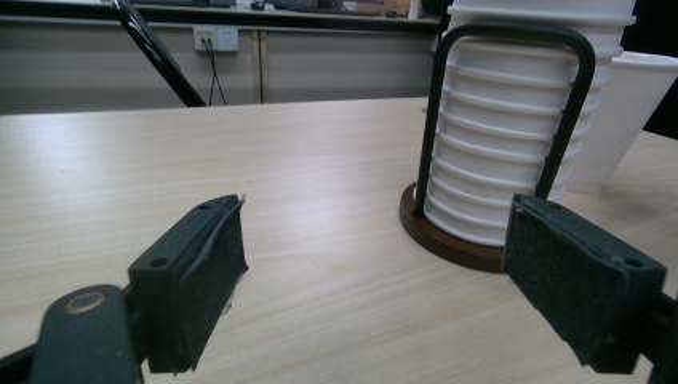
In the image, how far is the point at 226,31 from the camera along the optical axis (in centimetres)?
138.0

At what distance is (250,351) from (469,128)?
0.152m

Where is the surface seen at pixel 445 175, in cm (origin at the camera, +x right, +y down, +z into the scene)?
(6.2, -1.0, 20.3)

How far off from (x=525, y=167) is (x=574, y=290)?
12.1 cm

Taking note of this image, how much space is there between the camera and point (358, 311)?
17.2 centimetres

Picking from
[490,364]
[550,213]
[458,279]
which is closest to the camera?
[550,213]

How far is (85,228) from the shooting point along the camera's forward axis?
21.8 centimetres

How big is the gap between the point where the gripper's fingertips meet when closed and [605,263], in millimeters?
64

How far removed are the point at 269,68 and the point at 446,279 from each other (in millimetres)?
1511

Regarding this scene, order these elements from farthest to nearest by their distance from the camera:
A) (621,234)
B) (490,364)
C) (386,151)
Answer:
(386,151) > (621,234) > (490,364)

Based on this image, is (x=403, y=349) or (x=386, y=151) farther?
(x=386, y=151)

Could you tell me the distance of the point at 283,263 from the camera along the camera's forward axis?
0.654 ft

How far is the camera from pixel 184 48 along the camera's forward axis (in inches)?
54.27

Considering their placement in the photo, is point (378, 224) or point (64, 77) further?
point (64, 77)

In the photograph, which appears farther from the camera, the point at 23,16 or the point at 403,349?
the point at 23,16

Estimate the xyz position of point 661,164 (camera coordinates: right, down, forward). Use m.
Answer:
(0.349, -0.031, 0.374)

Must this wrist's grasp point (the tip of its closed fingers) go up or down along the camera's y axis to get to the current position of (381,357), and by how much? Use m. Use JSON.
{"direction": "down", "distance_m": 0.064}

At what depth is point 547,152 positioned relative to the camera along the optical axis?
0.570 feet

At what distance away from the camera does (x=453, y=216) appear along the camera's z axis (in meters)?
0.207

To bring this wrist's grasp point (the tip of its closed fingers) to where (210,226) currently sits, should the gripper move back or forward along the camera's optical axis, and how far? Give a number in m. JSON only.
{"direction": "back", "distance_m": 0.035}

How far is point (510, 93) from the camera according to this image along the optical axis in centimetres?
16.6

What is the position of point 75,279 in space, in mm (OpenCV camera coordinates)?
(-137, 45, 179)

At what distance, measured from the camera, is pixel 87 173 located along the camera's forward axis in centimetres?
28.3

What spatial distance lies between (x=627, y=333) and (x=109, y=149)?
15.17 inches

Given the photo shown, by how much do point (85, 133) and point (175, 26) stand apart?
46.44 inches

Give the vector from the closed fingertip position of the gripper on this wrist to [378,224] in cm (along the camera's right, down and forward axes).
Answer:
(1.7, 1.5, 12.6)

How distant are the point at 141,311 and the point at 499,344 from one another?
153 millimetres
